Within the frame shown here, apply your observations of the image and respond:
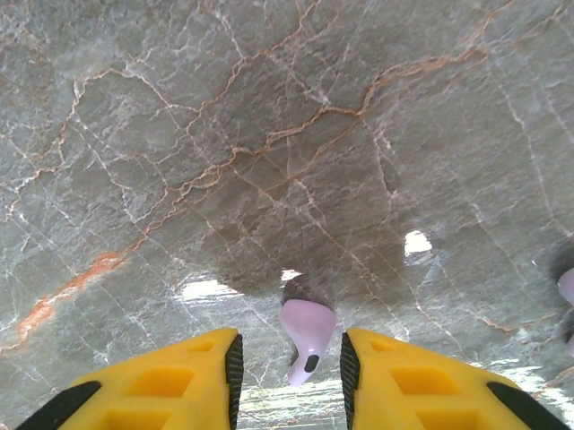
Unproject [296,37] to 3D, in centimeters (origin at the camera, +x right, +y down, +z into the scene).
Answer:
(0.1, -4.1, 8.2)

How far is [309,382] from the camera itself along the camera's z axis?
0.117m

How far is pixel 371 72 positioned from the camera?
8.3 cm

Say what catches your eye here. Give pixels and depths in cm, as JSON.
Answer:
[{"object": "lilac earbud", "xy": [308, 325], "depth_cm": 10.0}, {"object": "marble table", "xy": [179, 135], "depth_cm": 9.2}]

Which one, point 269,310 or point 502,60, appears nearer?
point 502,60

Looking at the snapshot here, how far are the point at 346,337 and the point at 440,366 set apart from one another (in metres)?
0.023

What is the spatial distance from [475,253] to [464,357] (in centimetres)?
3.6

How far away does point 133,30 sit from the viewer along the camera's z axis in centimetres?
8.5

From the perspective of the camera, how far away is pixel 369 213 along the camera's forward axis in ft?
0.313

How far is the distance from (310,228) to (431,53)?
0.173 ft

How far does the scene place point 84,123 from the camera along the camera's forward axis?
9.3cm

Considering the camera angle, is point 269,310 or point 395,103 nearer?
point 395,103

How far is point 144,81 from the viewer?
0.088 m

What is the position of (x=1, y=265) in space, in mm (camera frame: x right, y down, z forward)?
(-93, 17, 111)

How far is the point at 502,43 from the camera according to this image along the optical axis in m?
0.079

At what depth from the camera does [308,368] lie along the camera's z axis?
0.345 feet

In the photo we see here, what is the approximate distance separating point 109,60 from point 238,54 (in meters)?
0.033
